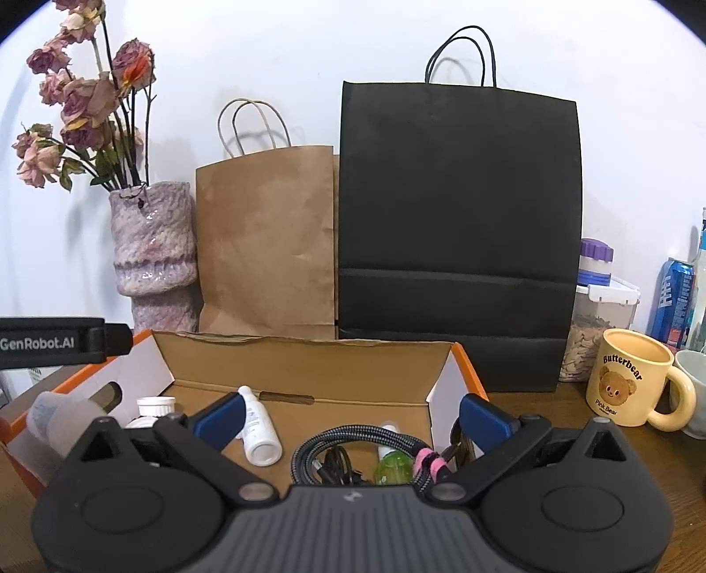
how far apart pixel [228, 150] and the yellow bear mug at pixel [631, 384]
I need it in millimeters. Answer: 588 mm.
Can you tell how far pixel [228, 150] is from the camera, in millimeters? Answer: 417 mm.
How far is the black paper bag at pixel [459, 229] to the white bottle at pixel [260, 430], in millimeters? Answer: 255 mm.
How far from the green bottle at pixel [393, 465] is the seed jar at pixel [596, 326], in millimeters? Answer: 290 mm.
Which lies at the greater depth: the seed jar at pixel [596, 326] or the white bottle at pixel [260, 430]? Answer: The seed jar.
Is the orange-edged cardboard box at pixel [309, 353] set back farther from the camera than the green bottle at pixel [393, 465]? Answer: Yep.
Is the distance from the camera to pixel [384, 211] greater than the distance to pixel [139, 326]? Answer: Nope.
